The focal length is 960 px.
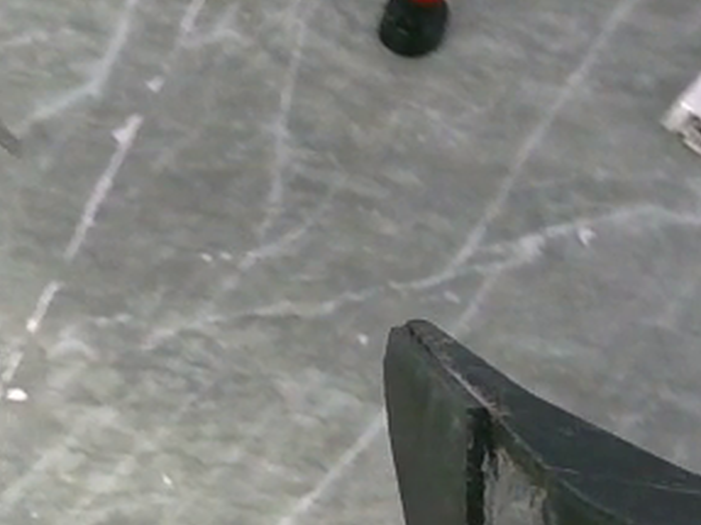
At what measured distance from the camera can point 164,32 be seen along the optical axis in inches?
22.55

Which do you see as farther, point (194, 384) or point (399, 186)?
point (399, 186)

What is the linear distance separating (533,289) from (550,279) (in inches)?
0.46

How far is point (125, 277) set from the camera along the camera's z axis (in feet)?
1.64

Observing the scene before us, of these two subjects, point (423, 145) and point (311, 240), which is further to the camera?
point (423, 145)

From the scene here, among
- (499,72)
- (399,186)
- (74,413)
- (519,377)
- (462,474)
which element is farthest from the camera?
(499,72)

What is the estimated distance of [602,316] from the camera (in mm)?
529

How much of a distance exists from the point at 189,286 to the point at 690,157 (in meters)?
0.30

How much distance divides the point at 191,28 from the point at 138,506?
11.36 inches

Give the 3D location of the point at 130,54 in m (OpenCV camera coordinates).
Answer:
(-0.132, -0.125, 0.563)

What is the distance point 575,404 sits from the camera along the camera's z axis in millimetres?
506

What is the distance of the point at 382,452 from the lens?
480mm

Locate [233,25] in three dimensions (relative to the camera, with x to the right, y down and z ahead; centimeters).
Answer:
(-7.2, -14.6, 58.2)

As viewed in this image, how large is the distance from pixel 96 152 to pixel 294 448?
0.655ft

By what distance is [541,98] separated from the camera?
58.7 centimetres

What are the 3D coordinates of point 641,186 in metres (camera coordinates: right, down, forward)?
(0.163, -0.044, 0.569)

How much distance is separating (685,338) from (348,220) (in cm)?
18.6

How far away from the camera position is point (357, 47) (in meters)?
0.59

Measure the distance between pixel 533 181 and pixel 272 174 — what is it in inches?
5.83

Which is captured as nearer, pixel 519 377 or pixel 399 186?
pixel 519 377

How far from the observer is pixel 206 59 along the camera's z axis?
56.8 cm

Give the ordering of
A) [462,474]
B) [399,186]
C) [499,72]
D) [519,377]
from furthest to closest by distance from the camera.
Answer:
1. [499,72]
2. [399,186]
3. [519,377]
4. [462,474]

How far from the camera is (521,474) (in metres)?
0.09
